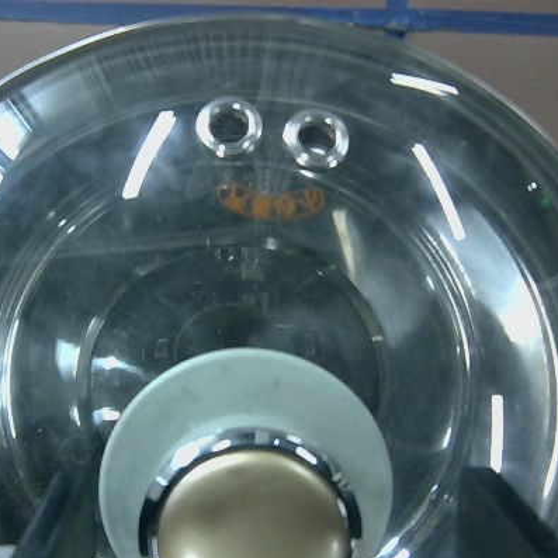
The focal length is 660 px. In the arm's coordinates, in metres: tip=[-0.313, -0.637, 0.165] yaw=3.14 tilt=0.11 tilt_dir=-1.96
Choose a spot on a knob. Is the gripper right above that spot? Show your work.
Knob: pixel (252, 540)
Spot straight below the gripper: (273, 494)
Error right in the image ≈ -0.007 m
Error up in the image ≈ 0.003 m
Image right, in the arm's axes = (cos(yaw), sin(yaw)) = (cos(3.14), sin(3.14)) = (-1.000, 0.002)
Image up, in the arm's axes = (-sin(yaw), cos(yaw)) = (-0.002, -1.000)
Move = error right × image right + error up × image up = -0.007 × (-1.000, 0.002) + 0.003 × (-0.002, -1.000) = (0.007, -0.003) m
New position = tip + move = (-0.313, -0.637) + (0.007, -0.003) = (-0.306, -0.640) m
Distance to move = √(0.007² + (-0.003)²) = 0.008 m
Lined up (within 0.02 m)? 0.008 < 0.02, so yes
